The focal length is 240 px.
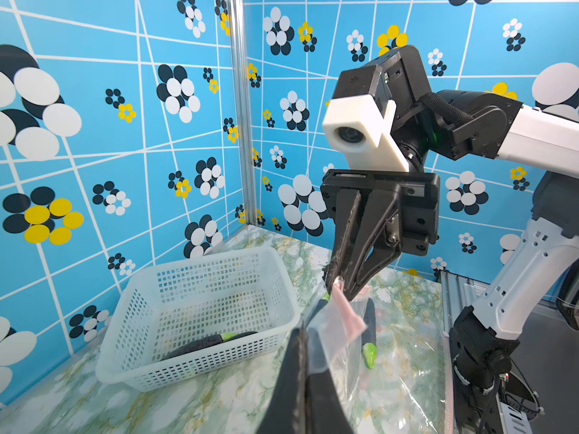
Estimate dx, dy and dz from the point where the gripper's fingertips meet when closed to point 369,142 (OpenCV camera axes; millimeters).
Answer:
(48, -91, 57)

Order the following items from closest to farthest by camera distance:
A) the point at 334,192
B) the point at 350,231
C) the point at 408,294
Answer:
the point at 350,231 → the point at 334,192 → the point at 408,294

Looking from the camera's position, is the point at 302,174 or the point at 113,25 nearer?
the point at 113,25

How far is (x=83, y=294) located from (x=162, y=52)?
561mm

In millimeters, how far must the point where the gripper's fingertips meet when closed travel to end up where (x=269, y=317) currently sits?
568

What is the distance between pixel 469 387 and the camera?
0.471 meters

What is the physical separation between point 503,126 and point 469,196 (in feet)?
1.712

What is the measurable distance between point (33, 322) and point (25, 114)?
1.195 ft

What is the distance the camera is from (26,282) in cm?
47.9

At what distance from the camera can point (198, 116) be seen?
733 millimetres

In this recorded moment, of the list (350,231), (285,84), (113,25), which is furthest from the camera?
(285,84)

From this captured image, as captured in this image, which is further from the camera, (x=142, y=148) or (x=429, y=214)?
(x=142, y=148)

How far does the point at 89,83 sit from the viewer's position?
19.14 inches

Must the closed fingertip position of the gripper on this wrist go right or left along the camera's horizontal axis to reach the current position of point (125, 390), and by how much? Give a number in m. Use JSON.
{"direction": "left", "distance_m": 0.316}

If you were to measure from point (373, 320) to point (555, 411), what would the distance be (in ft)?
1.108

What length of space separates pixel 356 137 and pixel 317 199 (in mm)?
737

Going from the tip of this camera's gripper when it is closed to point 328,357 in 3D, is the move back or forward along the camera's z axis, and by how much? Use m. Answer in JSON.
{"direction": "back", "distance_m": 0.019}

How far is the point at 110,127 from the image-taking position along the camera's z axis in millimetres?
534

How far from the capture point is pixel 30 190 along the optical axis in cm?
45.2

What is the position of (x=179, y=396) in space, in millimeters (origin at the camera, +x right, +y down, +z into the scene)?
(-205, 314, 483)

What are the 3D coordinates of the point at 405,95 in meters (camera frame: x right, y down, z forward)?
(0.112, -0.110, 0.224)

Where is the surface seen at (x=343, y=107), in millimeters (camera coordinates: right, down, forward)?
(35, -65, 150)

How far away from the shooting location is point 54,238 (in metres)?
0.497

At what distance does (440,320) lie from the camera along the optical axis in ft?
2.031

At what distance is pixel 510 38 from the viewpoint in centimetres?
49.6

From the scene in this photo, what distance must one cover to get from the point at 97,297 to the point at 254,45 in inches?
31.47

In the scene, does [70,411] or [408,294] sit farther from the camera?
[408,294]
